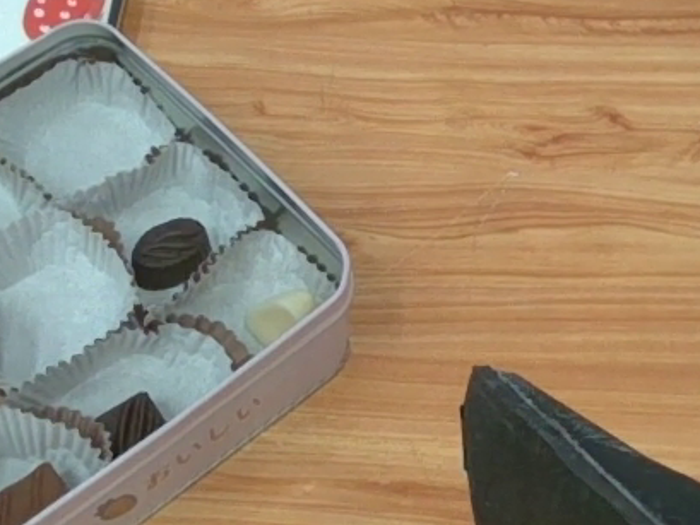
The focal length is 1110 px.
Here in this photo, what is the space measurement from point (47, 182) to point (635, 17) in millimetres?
296

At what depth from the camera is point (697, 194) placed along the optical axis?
0.501 metres

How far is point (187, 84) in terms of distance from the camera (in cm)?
52.6

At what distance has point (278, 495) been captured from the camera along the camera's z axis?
0.416 m

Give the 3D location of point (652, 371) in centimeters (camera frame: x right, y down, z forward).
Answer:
(11.7, 4.3, 45.1)

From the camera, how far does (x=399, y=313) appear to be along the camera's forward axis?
1.513 ft

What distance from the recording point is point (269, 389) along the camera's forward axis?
0.403m

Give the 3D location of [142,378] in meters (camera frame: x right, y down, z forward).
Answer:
(-0.080, 0.045, 0.417)

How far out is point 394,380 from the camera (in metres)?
0.444

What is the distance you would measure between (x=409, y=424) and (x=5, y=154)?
0.678ft

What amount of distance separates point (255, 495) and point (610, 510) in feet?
1.090

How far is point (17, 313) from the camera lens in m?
0.428

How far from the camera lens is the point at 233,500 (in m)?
0.413

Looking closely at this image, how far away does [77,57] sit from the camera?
47.7cm

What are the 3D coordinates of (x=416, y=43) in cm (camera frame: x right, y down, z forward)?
(3.0, -10.6, 54.6)

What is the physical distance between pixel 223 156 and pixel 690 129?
8.50 inches
